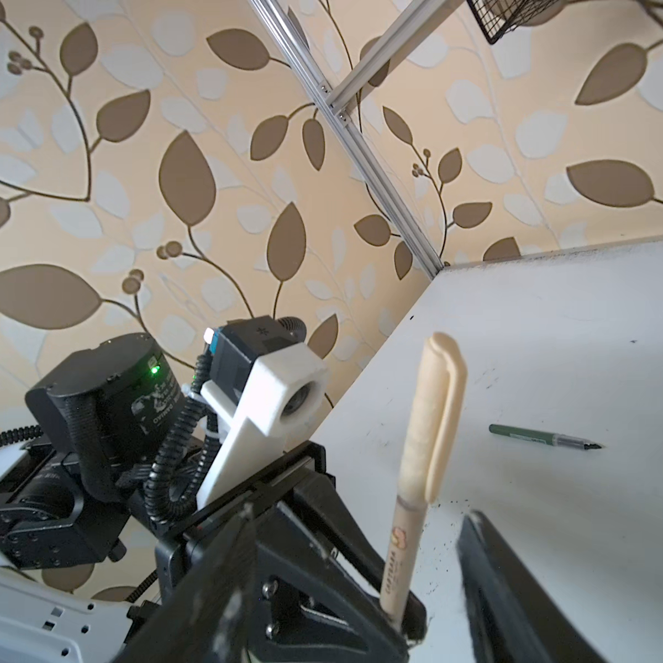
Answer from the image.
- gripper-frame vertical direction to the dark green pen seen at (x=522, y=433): down
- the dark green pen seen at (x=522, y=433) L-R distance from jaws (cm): 19.1 to the right
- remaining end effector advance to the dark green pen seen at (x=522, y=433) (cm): 25.8
